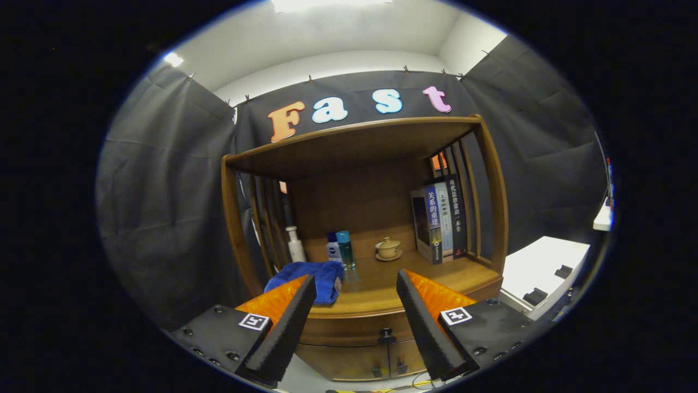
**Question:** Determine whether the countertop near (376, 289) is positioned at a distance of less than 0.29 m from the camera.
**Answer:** No

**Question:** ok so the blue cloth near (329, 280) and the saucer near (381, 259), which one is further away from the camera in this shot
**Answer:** The saucer

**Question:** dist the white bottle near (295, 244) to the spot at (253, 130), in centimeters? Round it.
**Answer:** 107 cm

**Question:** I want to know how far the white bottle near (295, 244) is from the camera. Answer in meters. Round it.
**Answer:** 0.54 m

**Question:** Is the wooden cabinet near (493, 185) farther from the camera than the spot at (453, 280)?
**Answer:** No

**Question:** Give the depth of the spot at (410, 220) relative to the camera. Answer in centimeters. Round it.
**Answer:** 64 cm

